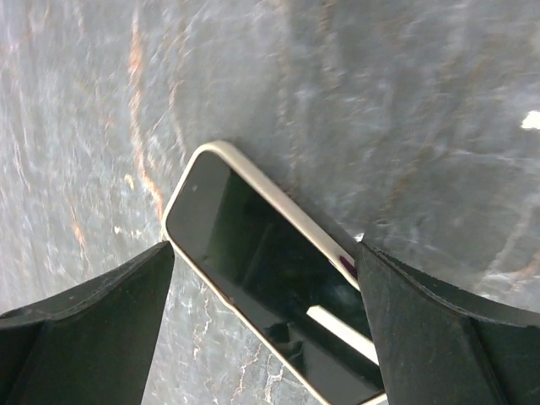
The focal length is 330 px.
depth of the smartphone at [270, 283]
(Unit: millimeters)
174 mm
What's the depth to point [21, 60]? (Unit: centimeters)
24 cm
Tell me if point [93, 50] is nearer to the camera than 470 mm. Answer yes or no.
yes
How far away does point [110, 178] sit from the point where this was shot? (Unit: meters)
0.23 m
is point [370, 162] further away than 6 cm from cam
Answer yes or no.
yes
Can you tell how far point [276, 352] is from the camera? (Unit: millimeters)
186 mm
